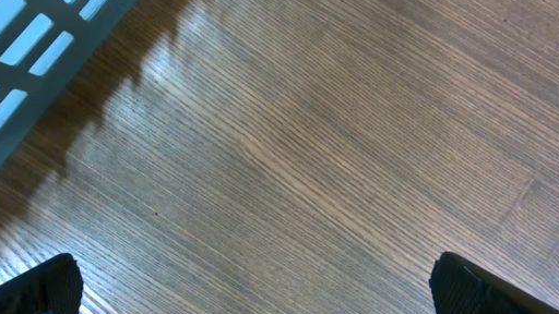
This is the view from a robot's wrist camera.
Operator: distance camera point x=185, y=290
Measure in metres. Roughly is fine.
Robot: 0.22
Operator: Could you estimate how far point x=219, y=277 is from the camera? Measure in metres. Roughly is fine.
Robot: 0.22
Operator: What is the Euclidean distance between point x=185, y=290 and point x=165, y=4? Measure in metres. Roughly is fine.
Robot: 0.18
